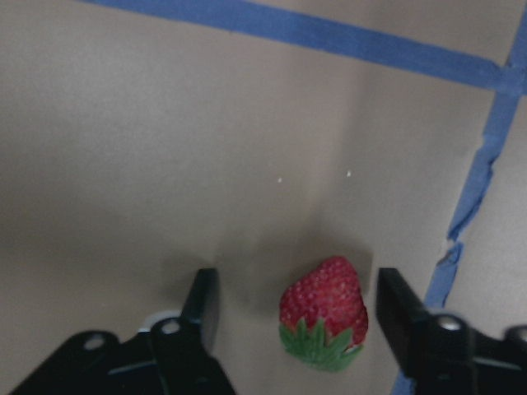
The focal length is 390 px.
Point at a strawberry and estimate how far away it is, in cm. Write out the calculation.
Location: (323, 309)
Edge pixels: (324, 261), (324, 369)
Size in pixels = 369 - 261 = 108 px
Physical size ≈ 4.0 cm
Distance = focal length * physical size / size in pixels = 390 * 4.0 / 108 = 14.4 cm
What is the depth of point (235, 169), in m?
0.143
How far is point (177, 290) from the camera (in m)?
0.154
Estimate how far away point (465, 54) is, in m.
0.140
